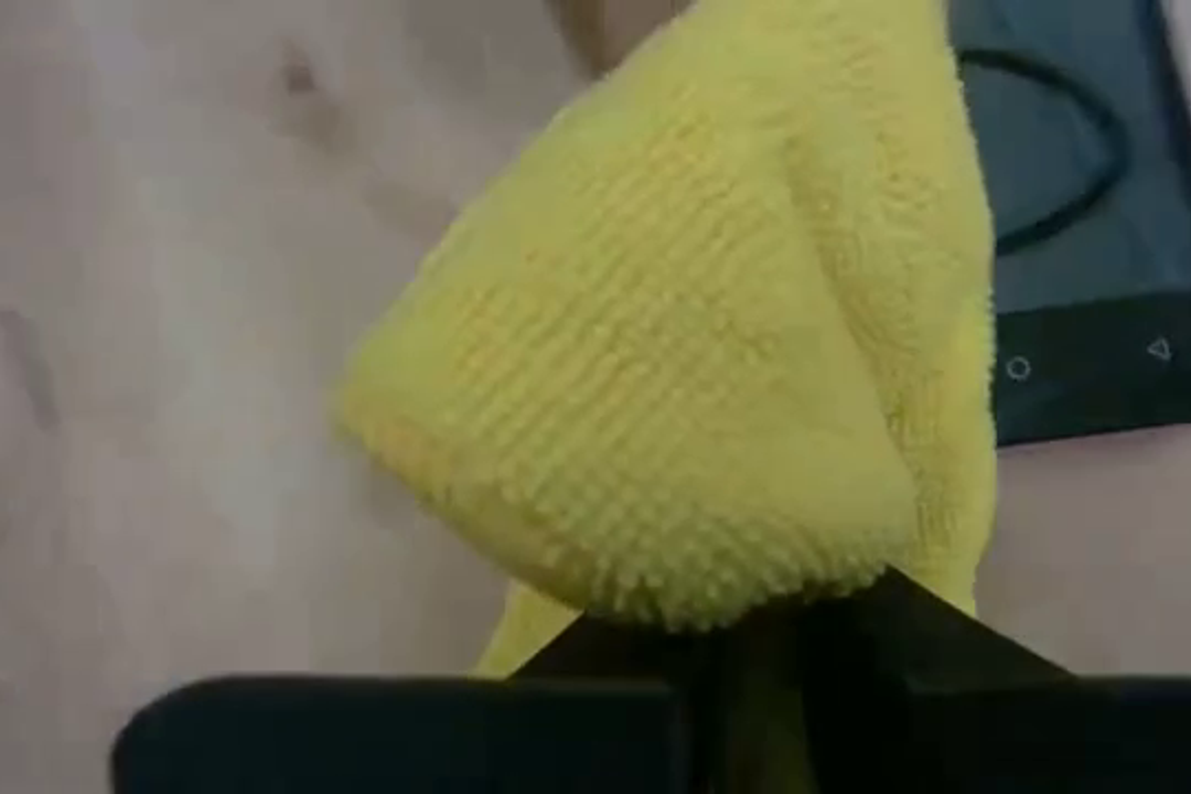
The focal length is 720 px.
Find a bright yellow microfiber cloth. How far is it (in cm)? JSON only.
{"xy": [669, 384], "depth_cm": 7.2}
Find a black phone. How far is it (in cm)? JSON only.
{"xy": [1125, 356], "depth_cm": 11.6}
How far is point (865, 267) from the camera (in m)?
0.083
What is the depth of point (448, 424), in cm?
6.9
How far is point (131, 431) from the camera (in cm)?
12.7
